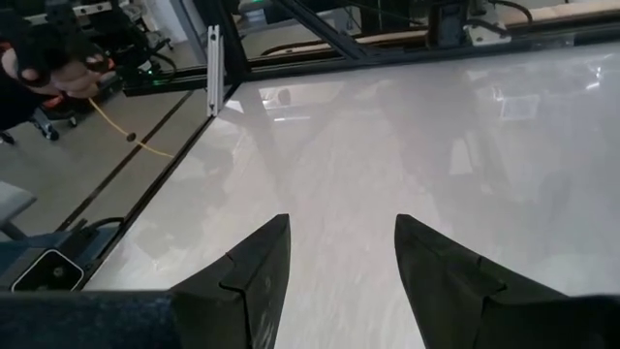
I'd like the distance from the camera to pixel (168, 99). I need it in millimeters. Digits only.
2952
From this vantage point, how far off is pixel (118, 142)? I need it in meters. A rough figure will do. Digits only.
2.45
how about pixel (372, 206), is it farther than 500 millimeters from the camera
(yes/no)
no
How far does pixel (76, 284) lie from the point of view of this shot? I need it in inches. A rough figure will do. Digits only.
11
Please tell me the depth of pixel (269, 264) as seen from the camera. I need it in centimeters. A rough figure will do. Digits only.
8
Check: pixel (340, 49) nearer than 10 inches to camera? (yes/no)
no
